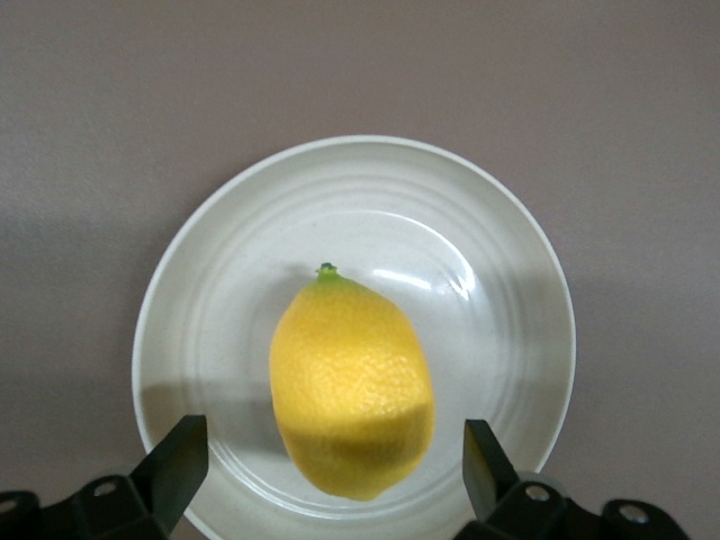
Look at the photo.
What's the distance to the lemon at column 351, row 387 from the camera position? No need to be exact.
15 cm

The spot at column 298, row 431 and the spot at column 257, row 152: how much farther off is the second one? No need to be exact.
4 cm

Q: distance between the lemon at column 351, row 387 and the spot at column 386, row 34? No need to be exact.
17 cm

